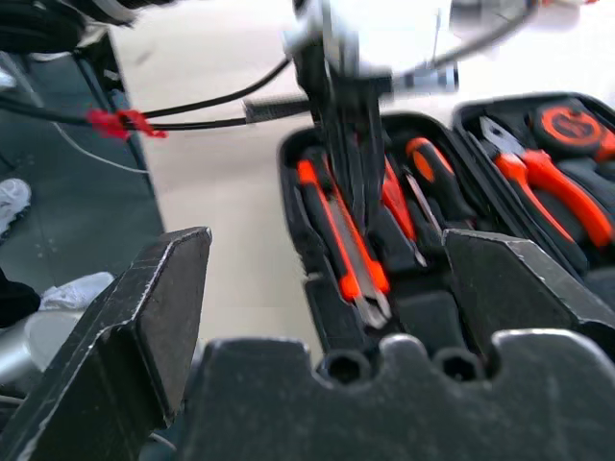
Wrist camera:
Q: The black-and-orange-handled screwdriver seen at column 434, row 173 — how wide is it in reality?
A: 2.3 cm
